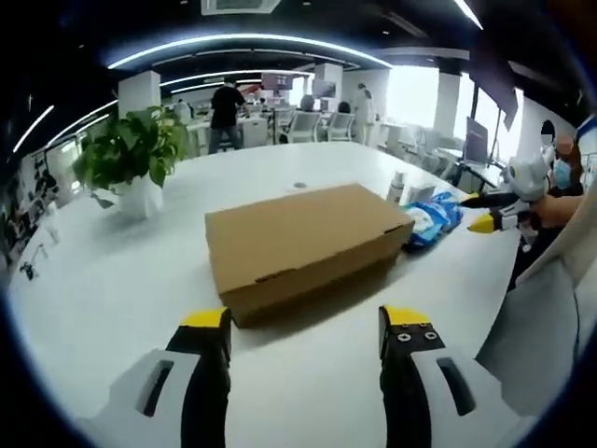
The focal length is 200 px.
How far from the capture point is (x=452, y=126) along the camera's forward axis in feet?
10.65

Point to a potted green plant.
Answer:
(131, 159)

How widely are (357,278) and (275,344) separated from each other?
0.16 meters

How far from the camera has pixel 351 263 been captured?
24.7 cm

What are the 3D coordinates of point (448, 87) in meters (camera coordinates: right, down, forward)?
(3.411, -3.231, 2.919)

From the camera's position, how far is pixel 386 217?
11.37 inches

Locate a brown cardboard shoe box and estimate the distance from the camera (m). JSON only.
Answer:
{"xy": [298, 245], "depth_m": 0.230}

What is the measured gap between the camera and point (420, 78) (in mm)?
3434

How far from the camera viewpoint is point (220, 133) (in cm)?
238.2

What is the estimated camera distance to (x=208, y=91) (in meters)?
4.80

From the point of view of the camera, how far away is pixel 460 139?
3154 millimetres

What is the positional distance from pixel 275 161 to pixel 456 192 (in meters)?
0.81

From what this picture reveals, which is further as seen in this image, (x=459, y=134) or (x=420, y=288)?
(x=459, y=134)

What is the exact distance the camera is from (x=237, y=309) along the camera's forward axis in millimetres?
193

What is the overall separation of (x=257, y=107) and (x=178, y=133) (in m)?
5.48

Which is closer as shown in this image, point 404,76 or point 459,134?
point 459,134

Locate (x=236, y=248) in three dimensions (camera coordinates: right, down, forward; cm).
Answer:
(-8.1, 3.1, 21.9)

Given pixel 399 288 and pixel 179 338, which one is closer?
pixel 179 338

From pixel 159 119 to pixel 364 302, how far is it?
2.056 feet
